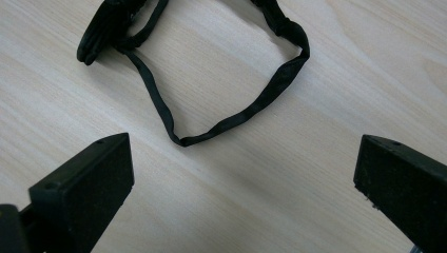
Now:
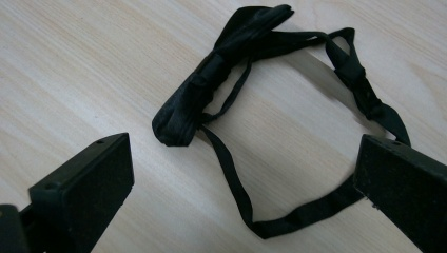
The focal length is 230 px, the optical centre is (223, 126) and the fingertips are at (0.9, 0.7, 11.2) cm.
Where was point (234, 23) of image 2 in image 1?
out of view
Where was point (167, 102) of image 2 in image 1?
[88, 28]
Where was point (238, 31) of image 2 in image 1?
out of view
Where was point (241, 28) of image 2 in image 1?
out of view
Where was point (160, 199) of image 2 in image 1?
[92, 126]
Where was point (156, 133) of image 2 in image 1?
[81, 60]
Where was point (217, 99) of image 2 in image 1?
[137, 24]
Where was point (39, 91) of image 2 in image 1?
out of view
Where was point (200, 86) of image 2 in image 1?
[114, 6]
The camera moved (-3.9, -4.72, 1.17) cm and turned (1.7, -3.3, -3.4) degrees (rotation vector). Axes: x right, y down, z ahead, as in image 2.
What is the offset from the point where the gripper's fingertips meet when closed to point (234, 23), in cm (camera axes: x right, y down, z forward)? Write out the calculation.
Same point in image 1: out of view, so can't triangulate
Depth ~ 14.2 cm
Right of the camera = (x - centre x) * depth / focal length = (234 - 223) * 14.2 / 230 = 0.7 cm
Down from the camera = (y - centre y) * depth / focal length = (23 - 126) * 14.2 / 230 = -6.4 cm
From the fingertips = (right, down, depth) - fingertips = (0.7, -6.4, 14.2) - (0.9, 0.7, 11.2) = (-0.2, -7.1, 3.0) cm
If I closed now, would that point be between the fingertips? no
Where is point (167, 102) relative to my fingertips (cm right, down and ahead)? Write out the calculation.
Same point in image 1: (88, 28)
Lens distortion: small
Corrected for the turn = (88, 28) rotated by (-1.7, 3.3, 3.4) degrees = (112, 32)
Shift in y = 32 - 102 = -70 px
Pixels from centre = 32 - 126 = -94 px
Depth = (focal length * move down - pixels from centre * move ahead) / shift = (230 * (-4.72) - (-94) * 1.17) / (-70) = (-1085.6 - (-109.98)) / (-70) = -975.62 / (-70) = 13.9 cm
Right of the camera = (x - centre x) * depth / focal length = (167 - 223) * 13.9 / 230 = -3.4 cm
Down from the camera = (y - centre y) * depth / focal length = (102 - 126) * 13.9 / 230 = -1.5 cm
From the fingertips = (right, down, depth) - fingertips = (-3.4, -1.5, 13.9) - (0.9, 0.7, 11.2) = (-4.3, -2.2, 2.7) cm
If I closed now, would that point be between the fingertips? no
